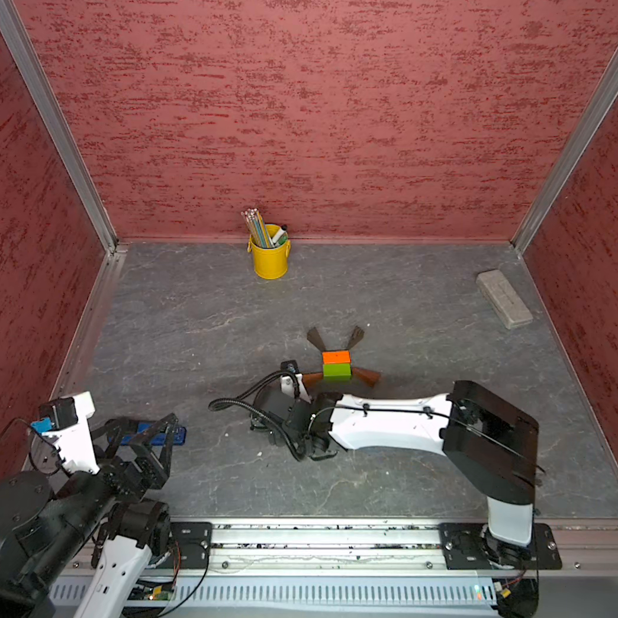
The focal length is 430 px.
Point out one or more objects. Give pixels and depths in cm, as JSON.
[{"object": "dark triangle block", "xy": [314, 335], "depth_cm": 101.3}, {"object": "orange rectangular block", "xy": [329, 357], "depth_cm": 97.0}, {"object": "aluminium front rail", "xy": [238, 547], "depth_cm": 76.5}, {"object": "grey marbled pencil case", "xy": [499, 292], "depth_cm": 108.6}, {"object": "yellow metal pencil bucket", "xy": [270, 263], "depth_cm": 111.9}, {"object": "white slotted cable duct", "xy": [473, 590], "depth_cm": 71.8}]
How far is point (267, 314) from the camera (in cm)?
108.2
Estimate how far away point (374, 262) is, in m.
1.195
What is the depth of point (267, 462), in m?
0.851
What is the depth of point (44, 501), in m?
0.389
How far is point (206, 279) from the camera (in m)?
1.152
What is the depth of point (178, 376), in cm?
97.2
